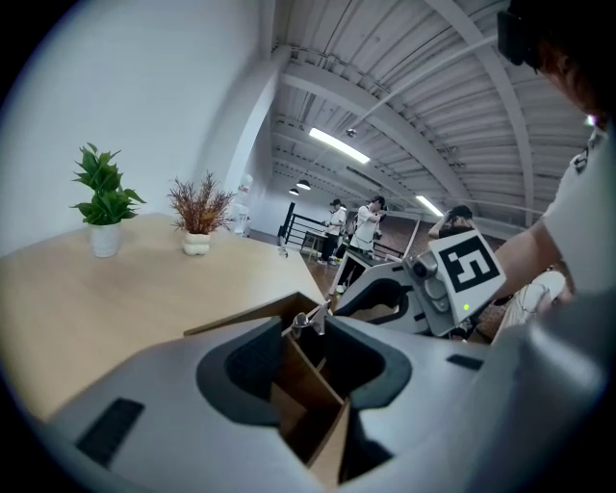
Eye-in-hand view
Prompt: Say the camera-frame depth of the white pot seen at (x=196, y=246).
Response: Around 448 mm.

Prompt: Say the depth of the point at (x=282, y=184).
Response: Around 4474 mm.

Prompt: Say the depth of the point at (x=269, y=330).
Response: Around 91 mm.

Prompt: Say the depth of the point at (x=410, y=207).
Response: Around 4315 mm.

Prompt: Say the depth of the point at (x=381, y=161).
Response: Around 3004 mm.

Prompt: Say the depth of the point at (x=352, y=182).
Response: Around 4372 mm.

